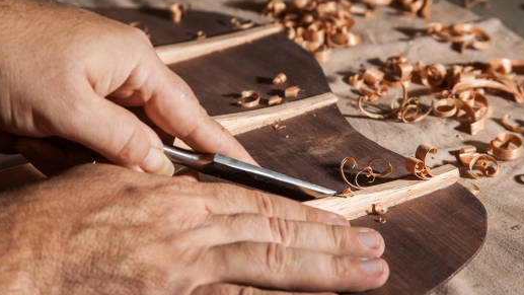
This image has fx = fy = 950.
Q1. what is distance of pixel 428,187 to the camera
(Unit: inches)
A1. Roughly 23.7in

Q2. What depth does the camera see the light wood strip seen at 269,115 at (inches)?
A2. Roughly 26.2in

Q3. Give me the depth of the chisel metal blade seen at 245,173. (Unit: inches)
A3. Roughly 22.7in

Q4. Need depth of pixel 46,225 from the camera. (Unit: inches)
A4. Roughly 20.3in

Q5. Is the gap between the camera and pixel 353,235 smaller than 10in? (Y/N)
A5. N

